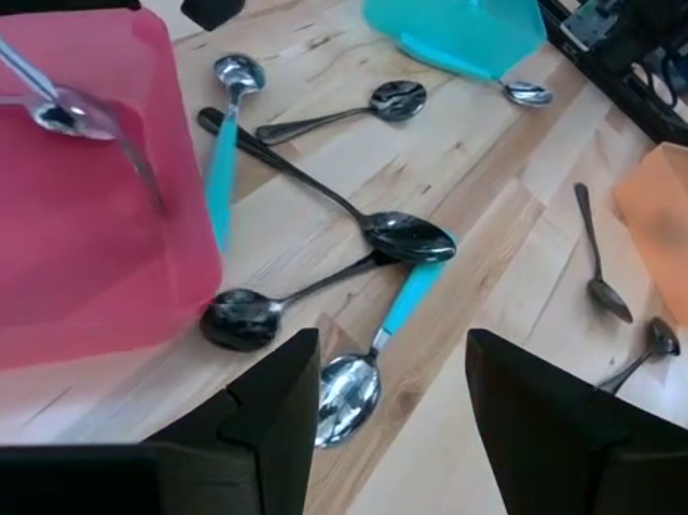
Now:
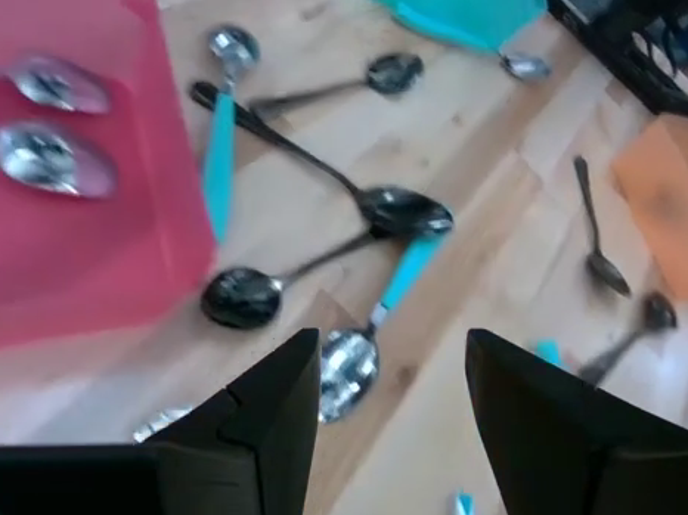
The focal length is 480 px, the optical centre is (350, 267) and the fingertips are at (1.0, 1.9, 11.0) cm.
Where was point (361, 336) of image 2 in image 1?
[363, 361]
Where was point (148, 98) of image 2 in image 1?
[156, 124]
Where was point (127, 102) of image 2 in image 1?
[135, 126]
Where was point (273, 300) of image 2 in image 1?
[273, 322]
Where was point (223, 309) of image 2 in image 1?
[222, 330]
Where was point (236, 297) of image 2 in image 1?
[234, 318]
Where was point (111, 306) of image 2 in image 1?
[115, 328]
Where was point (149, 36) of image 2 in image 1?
[160, 67]
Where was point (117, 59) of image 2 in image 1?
[126, 85]
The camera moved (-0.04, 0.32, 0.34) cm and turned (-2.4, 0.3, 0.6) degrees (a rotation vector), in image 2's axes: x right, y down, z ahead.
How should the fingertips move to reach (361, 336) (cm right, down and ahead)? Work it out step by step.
Same point in image 1: (363, 361)
Lens distortion: small
With the camera's turn undone = (363, 361) rotated by (2.4, -0.3, -0.6) degrees = (361, 340)
Parallax in y = 340 − 336 = 4 px, too small to triangulate
Estimated depth ≈ 28.7 cm
Right of the camera = (x − centre x) × depth ÷ focal length = (361 − 350) × 28.7 ÷ 480 = 0.7 cm
Down from the camera = (y − centre y) × depth ÷ focal length = (336 − 267) × 28.7 ÷ 480 = 4.1 cm
Offset = (right, down, depth) − fingertips = (0.7, 4.1, 28.7) − (1.0, 1.9, 11.0) = (-0.3, 2.2, 17.7) cm
Would the fingertips close on that exact spot? no
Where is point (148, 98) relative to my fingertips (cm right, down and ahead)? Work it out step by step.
Same point in image 1: (156, 124)
Lens distortion: small
With the camera's turn undone = (156, 124) rotated by (2.4, -0.3, -0.6) degrees = (149, 104)
Parallax in y = 104 − 98 = 6 px, too small to triangulate
Estimated depth ≈ 27.9 cm
Right of the camera ≈ -11.9 cm
Down from the camera ≈ -9.9 cm
Offset = (right, down, depth) − fingertips = (-11.9, -9.9, 27.9) − (1.0, 1.9, 11.0) = (-12.9, -11.8, 16.9) cm
Would the fingertips close on that exact spot? no
